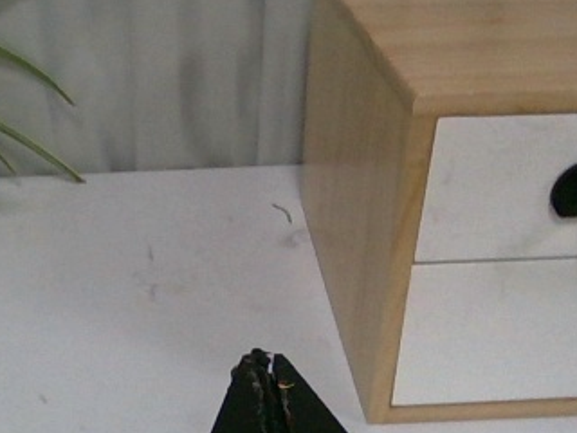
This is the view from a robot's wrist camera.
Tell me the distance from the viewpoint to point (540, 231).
37.1cm
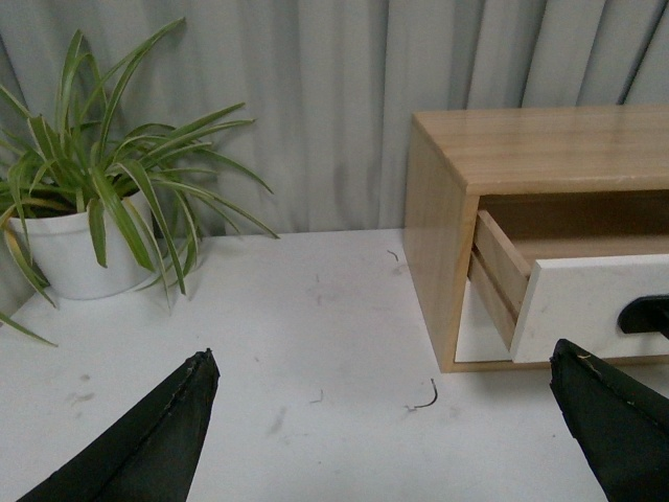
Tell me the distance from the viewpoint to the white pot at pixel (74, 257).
50.8cm
